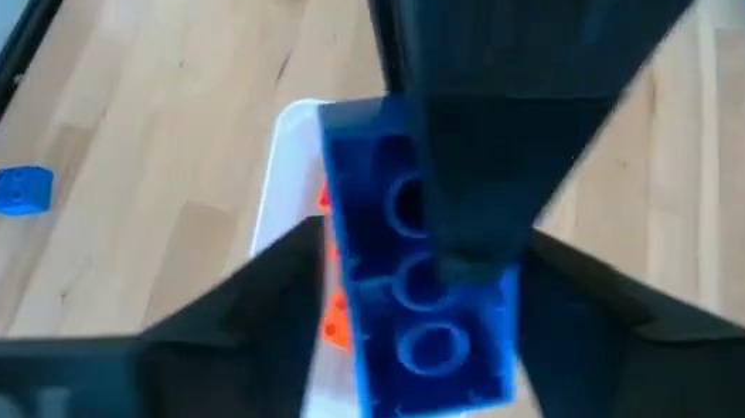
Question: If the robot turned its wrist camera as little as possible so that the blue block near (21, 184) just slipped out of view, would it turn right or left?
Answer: right

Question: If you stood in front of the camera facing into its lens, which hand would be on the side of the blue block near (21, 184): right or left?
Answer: right

